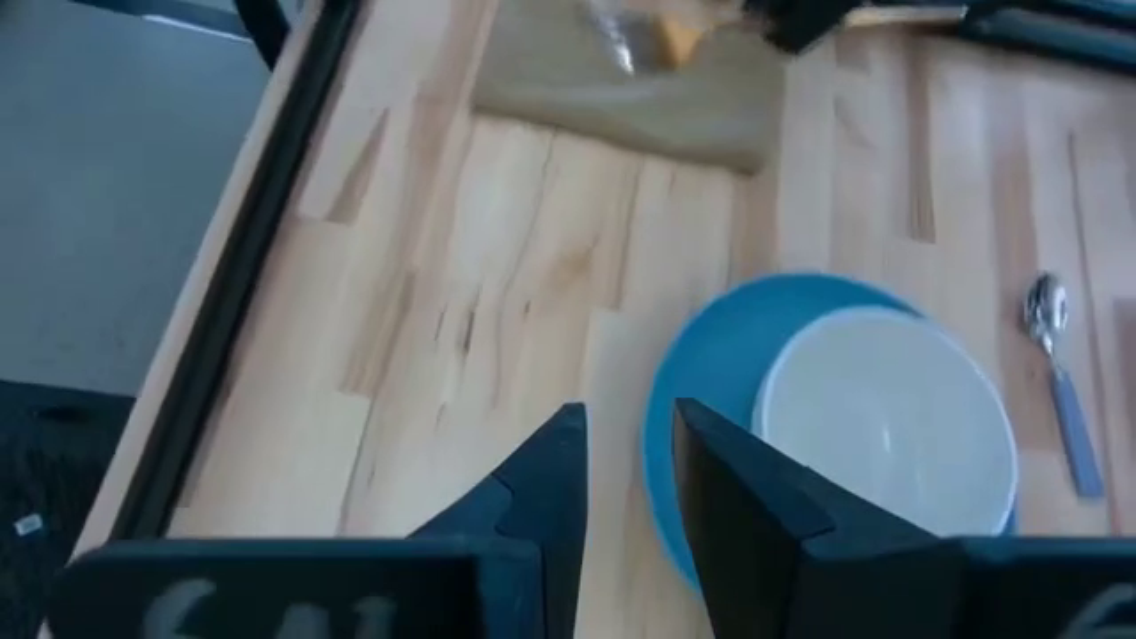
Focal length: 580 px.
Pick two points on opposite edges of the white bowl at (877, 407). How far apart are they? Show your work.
Real size: about 14.6 cm
Opposite edges: (785, 348), (1016, 477)
Size in pixels = sqrt((1016 - 785)^2 + (477 - 348)^2) = 265 px
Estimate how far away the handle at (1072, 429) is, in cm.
40.1
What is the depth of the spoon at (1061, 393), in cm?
42.1
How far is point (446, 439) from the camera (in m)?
0.371
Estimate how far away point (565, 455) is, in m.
0.081
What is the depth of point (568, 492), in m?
0.071
